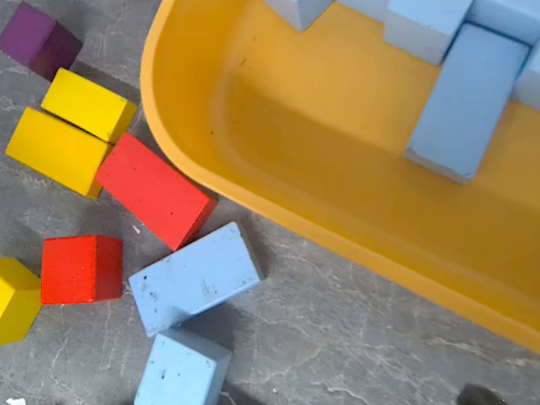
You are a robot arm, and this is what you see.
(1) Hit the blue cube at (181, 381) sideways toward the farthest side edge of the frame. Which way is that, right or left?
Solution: right
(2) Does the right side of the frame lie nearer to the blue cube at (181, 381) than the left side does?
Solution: no
